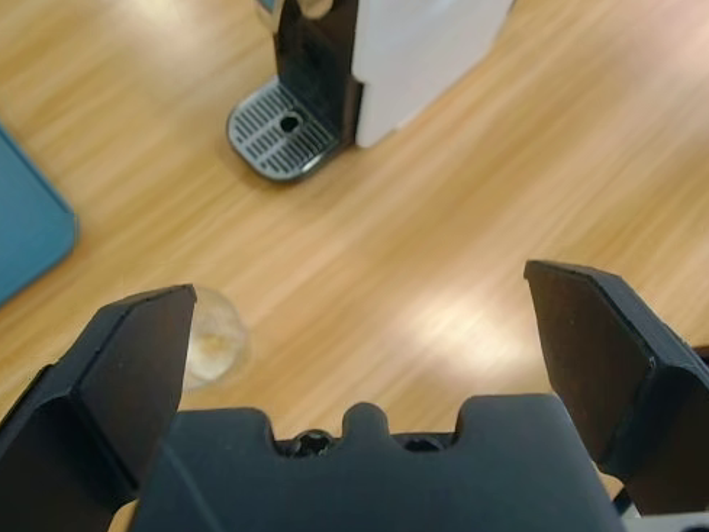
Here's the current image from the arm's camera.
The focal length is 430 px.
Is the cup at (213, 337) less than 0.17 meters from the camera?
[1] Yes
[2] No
[2]

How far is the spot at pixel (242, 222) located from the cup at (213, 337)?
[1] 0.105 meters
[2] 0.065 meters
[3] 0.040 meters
[1]

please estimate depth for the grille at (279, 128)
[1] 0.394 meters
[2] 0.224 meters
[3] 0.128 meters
[1]

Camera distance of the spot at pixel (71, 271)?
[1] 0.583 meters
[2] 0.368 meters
[2]

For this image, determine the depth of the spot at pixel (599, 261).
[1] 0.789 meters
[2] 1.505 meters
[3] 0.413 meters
[3]

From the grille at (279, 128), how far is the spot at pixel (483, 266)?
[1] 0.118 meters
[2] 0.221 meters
[2]

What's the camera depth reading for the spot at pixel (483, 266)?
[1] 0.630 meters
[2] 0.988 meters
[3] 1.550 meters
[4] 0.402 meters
[4]

